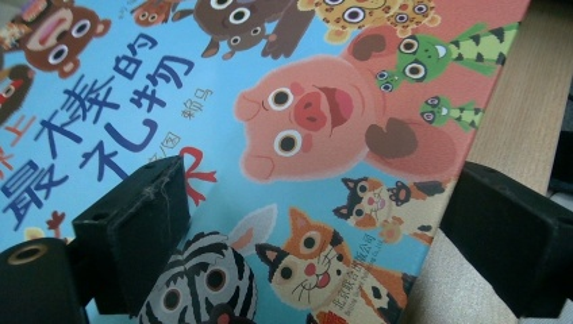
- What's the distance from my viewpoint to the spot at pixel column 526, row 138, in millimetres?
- 143 millimetres.
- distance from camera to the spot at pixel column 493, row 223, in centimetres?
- 7.2 centimetres.
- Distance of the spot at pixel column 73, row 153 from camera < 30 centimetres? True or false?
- True.
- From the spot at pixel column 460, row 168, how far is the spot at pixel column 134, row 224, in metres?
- 0.082 metres.
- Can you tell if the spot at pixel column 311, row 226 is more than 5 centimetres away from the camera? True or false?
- True.
